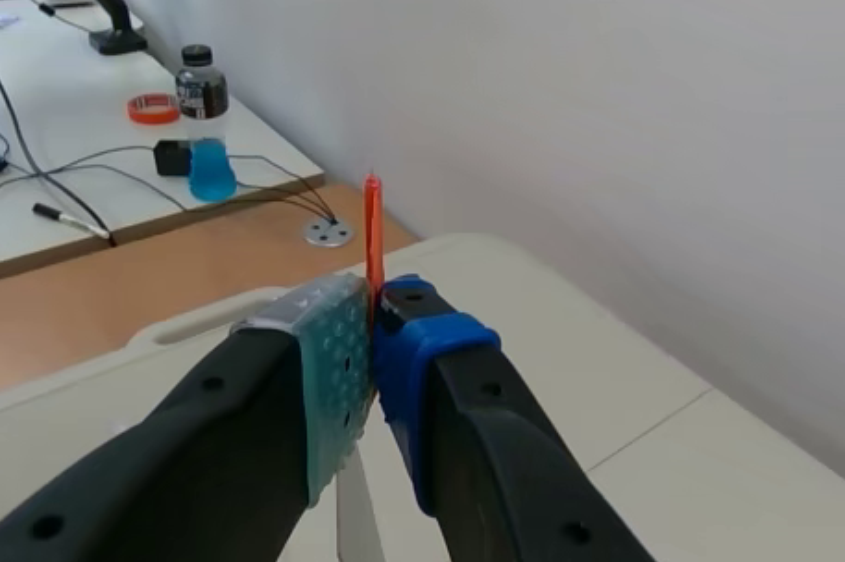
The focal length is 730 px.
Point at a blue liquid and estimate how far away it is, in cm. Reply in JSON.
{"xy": [213, 180], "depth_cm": 109.6}
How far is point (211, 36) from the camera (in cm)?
142.1
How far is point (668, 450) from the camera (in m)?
0.511
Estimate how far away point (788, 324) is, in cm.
65.4
